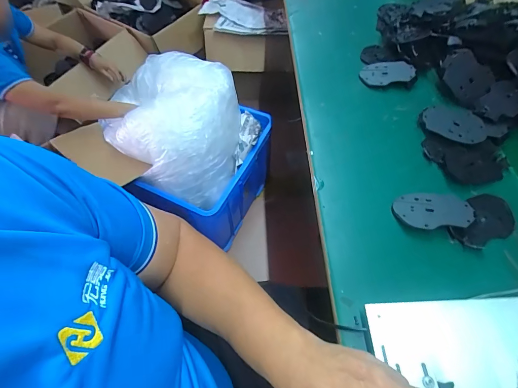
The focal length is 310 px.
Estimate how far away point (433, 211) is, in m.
0.488
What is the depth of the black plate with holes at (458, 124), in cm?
58.6
